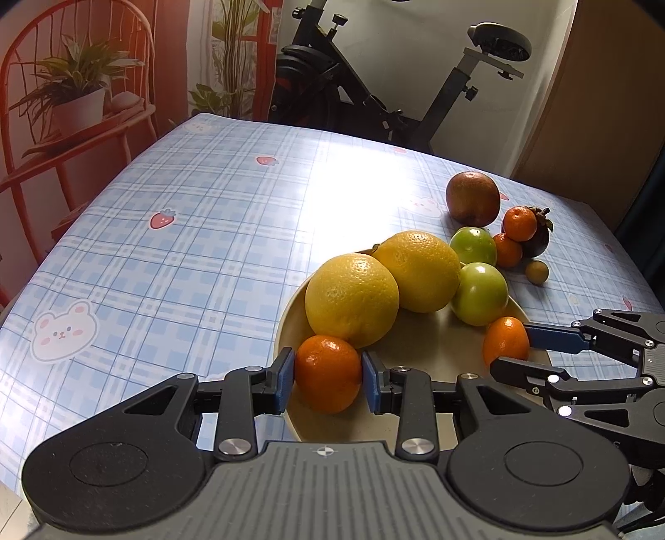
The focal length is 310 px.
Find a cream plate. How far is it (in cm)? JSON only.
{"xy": [420, 344], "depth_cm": 20.5}
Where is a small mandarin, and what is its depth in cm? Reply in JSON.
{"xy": [328, 361], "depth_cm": 13.5}
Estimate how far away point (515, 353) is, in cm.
17.6
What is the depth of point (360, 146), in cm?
43.8
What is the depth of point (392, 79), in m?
1.10
